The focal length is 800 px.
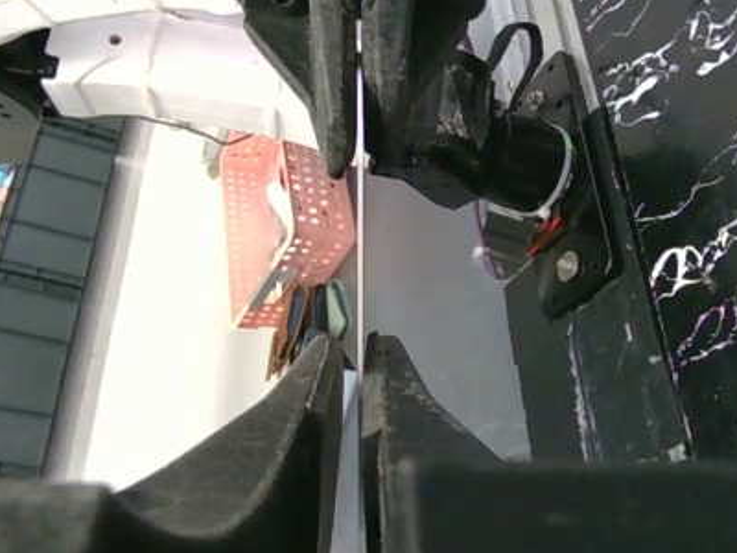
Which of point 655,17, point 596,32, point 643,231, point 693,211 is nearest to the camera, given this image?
point 693,211

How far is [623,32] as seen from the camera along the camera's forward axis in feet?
1.701

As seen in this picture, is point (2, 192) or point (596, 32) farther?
point (2, 192)

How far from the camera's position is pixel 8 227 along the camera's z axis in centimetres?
246.2

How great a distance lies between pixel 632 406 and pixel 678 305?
0.061 metres

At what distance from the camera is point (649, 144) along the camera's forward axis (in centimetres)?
46.8

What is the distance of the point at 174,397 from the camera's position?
240.5 centimetres

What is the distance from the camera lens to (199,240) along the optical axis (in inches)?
105.97

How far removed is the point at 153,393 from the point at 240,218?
4.868 feet

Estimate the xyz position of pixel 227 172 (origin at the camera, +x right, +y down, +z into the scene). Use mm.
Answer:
(-190, -142, 1087)

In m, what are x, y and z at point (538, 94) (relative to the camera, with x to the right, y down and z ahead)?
(0.127, -0.135, 0.585)

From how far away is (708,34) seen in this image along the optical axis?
1.454 ft

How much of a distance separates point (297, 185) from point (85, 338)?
5.590 feet

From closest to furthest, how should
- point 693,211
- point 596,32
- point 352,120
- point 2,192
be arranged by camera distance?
point 352,120, point 693,211, point 596,32, point 2,192

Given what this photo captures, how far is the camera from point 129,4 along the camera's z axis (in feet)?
1.188

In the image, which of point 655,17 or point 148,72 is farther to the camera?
point 655,17

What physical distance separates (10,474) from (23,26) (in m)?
1.985

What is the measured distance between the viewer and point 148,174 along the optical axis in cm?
277.8

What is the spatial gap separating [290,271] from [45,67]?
1.552 ft

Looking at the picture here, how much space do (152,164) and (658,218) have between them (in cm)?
255.1

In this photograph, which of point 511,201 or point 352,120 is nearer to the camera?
point 352,120

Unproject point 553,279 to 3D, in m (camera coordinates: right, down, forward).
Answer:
(0.121, 0.001, 0.518)

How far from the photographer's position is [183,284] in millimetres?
2600
